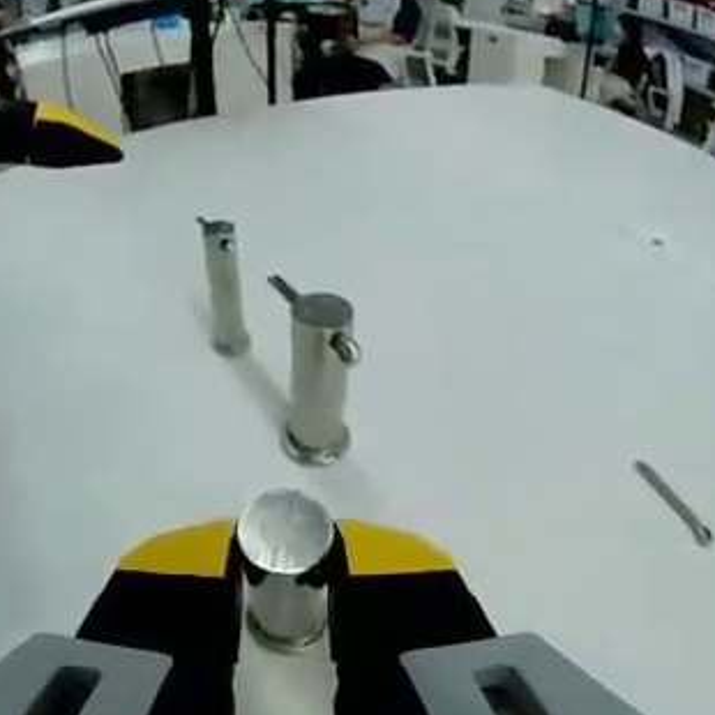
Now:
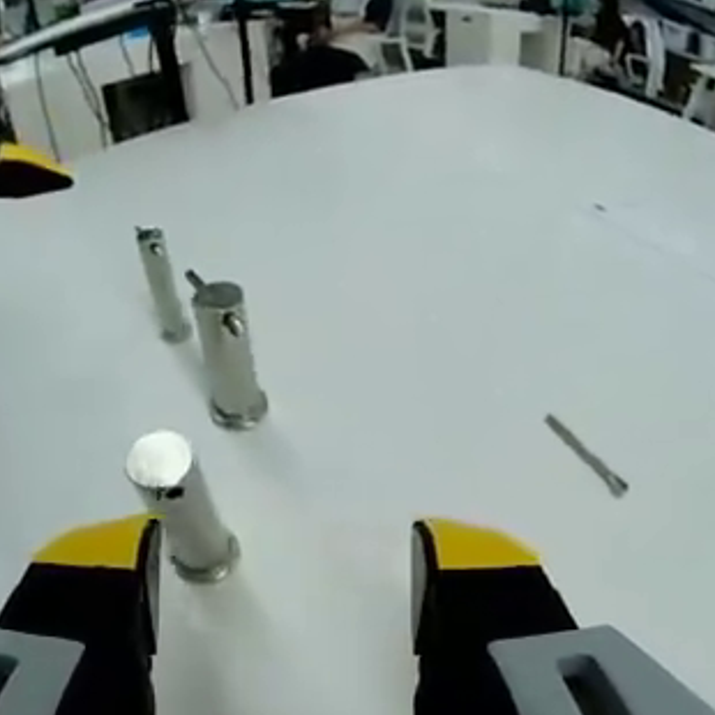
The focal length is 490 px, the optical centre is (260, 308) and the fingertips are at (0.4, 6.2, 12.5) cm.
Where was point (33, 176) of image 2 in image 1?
[76, 144]
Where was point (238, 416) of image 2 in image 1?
[317, 450]
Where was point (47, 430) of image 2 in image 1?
[78, 449]
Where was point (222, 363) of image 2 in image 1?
[314, 390]
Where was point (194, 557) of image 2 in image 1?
[279, 626]
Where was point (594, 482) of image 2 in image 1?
[682, 531]
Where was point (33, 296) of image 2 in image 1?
[61, 287]
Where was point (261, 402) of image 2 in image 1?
[344, 436]
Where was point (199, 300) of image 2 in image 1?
[298, 315]
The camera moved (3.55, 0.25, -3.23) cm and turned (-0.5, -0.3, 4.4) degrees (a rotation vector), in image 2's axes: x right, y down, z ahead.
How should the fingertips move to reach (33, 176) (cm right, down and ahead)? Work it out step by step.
Match in image 1: (76, 144)
Lens distortion: too large to triangulate
Depth ~ 24.2 cm
Right of the camera ~ -12.5 cm
Down from the camera ~ -7.3 cm
From the fingertips = (right, down, depth) - fingertips = (-12.5, -7.3, 24.2) - (0.4, 6.2, 12.5) = (-12.9, -13.5, 11.7) cm
Would closing now pinch that exact spot? no
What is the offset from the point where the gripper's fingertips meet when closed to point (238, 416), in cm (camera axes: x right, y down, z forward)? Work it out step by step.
Match in image 1: (317, 450)
Lens distortion: small
Without the rotation = (317, 450) rotated by (0.5, 0.3, -4.4) degrees = (330, 441)
Shift in x = 330 - 238 = 92 px
Pixels from centre = 330 - 260 = 70 px
Depth = (focal length * move right - pixels from centre * move ahead) / shift = (490 * 3.55 - 70 * (-3.23)) / 92 = (1739.5 - (-226.1)) / 92 = 1965.6 / 92 = 21.4 cm
Right of the camera = (x - centre x) * depth / focal length = (238 - 260) * 21.4 / 490 = -1.0 cm
Down from the camera = (y - centre y) * depth / focal length = (416 - 308) * 21.4 / 490 = 4.7 cm
From the fingertips = (right, down, depth) - fingertips = (-1.0, 4.7, 21.4) - (0.4, 6.2, 12.5) = (-1.4, -1.5, 8.9) cm
Would closing now pinch that exact spot? no
